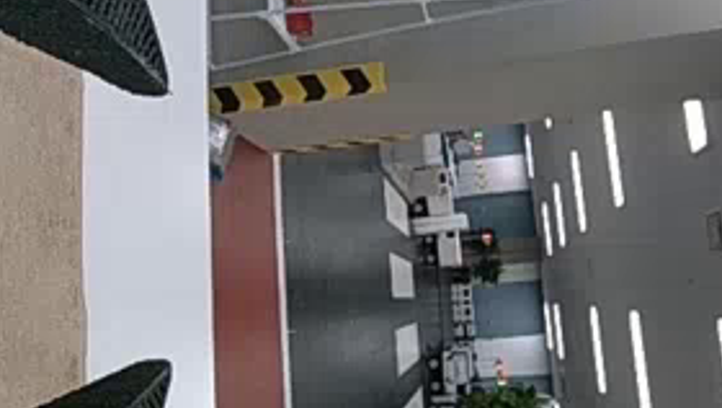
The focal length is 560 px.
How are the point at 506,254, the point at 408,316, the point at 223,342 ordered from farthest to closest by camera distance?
the point at 506,254 → the point at 408,316 → the point at 223,342

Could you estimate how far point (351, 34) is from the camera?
232.9 centimetres

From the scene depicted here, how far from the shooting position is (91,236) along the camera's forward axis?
1.570 feet

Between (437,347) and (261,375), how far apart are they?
711.8 cm

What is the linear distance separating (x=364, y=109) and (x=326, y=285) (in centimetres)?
189.7

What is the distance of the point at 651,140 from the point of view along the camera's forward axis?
4.877 meters

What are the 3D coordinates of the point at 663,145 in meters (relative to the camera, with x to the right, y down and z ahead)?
(2.544, -0.487, 4.584)

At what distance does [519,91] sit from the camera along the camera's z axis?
2.485 meters

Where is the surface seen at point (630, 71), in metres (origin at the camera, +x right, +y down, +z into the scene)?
(1.135, -0.559, 2.317)

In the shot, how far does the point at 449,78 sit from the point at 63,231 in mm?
2022

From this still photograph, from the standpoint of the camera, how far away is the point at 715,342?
3.799 metres

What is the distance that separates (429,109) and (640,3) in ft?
3.186

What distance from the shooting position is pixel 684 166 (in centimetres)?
413.9

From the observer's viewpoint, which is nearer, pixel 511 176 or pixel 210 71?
pixel 210 71

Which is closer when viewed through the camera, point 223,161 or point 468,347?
point 223,161

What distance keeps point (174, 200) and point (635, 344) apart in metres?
6.198

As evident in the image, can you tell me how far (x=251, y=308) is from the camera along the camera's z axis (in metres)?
2.859

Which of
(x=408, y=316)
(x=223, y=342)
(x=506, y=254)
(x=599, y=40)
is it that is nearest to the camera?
(x=599, y=40)

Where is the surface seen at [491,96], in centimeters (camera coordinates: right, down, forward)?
(58.7, -48.0, 251.1)

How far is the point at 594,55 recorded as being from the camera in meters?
2.160

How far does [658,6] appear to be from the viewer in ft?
6.753

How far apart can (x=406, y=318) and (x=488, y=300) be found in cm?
265.0

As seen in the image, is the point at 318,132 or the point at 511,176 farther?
the point at 511,176
